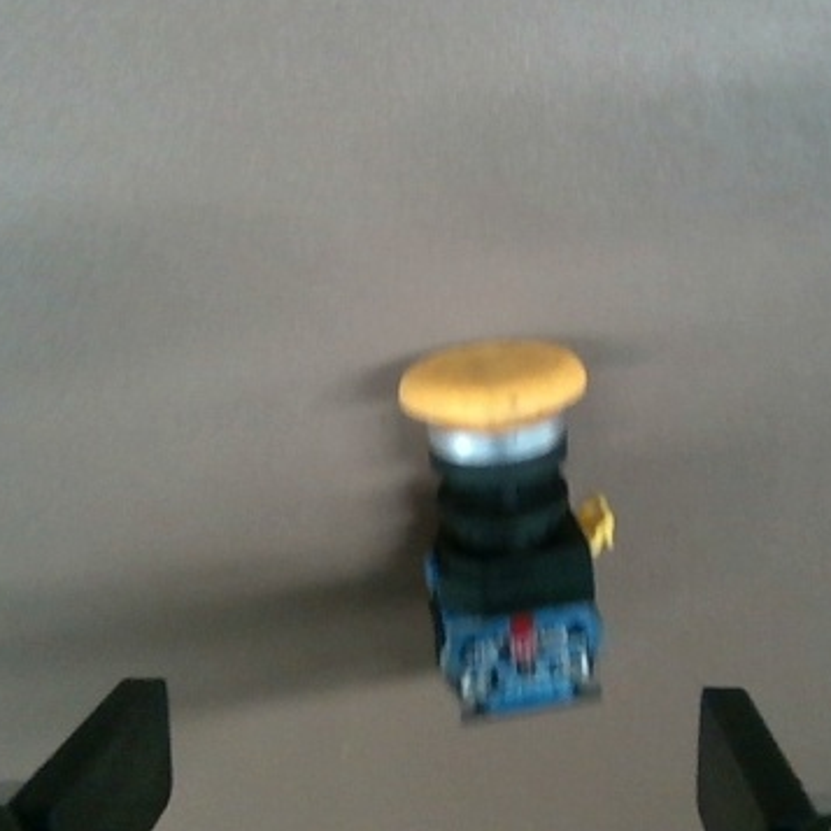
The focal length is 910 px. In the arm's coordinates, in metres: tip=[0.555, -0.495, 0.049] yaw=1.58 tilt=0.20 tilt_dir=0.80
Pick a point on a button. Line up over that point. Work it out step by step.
Button: at (496, 529)
Where the gripper would land: (415, 606)
Error right in the image ~ 0.016 m
Error up in the image ~ 0.029 m
Image right, in the arm's axes = (cos(yaw), sin(yaw)) = (cos(1.58), sin(1.58)) = (-0.009, 1.000)
Image up, in the arm's axes = (-sin(yaw), cos(yaw)) = (-1.000, -0.009)
Move = error right * image right + error up * image up = 0.016 * (-0.009, 1.000) + 0.029 * (-1.000, -0.009) = (-0.029, 0.016) m
Goal = tip + move = (0.555, -0.495) + (-0.029, 0.016) = (0.526, -0.479) m
Length of the move = sqrt((-0.029)**2 + 0.016**2) = 0.033 m
Lined up before the move (within 0.02 m)? 0.033 >= 0.02, so no
